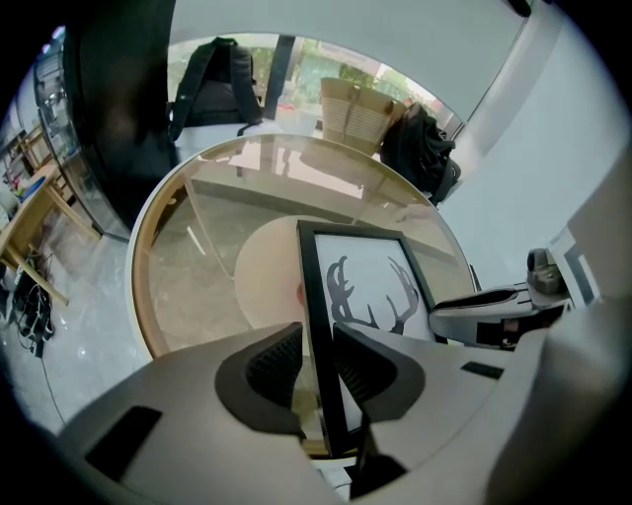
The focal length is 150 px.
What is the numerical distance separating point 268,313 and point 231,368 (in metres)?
0.31

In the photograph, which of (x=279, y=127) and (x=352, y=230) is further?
(x=279, y=127)

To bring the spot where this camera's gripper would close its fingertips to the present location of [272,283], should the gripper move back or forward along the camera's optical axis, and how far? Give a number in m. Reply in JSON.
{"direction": "forward", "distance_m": 0.250}

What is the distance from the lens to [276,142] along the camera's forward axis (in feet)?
1.04

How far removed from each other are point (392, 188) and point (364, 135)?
0.26 metres

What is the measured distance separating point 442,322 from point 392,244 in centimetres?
9.6

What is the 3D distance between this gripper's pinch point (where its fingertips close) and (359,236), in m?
0.09

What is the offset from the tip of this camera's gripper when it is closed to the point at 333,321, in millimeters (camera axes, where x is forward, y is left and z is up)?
(1, -4, -3)

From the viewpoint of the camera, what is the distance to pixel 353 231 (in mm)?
149

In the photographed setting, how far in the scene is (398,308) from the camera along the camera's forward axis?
128mm

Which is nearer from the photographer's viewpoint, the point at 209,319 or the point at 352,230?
the point at 352,230

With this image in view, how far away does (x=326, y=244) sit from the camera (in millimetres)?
136

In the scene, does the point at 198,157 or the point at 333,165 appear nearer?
the point at 198,157

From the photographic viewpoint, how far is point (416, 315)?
12.9 centimetres

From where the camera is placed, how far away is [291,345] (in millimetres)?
79

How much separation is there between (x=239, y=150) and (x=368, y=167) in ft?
1.18

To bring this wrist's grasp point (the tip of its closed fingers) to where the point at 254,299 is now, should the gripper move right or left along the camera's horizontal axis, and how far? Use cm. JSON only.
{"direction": "left", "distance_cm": 16.0}

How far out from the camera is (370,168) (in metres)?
0.41

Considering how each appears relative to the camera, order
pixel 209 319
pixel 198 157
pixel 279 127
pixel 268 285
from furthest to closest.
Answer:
pixel 279 127 → pixel 209 319 → pixel 268 285 → pixel 198 157

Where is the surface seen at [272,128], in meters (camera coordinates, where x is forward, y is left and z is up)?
(0.474, 0.180, 0.477)

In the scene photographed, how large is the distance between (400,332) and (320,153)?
44.9 cm

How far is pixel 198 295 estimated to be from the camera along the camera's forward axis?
1.409 ft

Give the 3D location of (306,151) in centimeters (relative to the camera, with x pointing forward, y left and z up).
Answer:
(36.8, 3.2, 27.5)

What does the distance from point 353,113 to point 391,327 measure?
0.63 meters

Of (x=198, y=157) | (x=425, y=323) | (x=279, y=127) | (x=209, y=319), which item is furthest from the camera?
(x=279, y=127)

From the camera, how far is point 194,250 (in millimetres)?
500

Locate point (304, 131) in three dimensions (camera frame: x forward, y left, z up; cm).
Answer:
(47.4, 5.1, 44.9)
